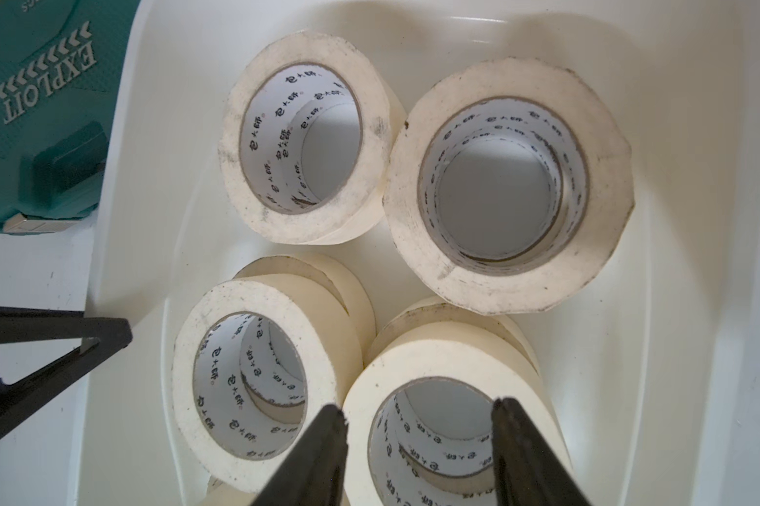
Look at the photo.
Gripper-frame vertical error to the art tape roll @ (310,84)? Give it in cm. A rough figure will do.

up by 8 cm

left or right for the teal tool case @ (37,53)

left

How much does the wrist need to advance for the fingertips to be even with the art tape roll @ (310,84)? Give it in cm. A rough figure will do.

16 cm

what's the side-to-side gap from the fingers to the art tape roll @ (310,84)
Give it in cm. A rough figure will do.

left by 6 cm

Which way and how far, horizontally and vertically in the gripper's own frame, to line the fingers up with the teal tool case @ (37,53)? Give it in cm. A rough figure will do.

left by 32 cm; up by 9 cm

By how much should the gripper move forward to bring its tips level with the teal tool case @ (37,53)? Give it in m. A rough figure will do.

0.24 m

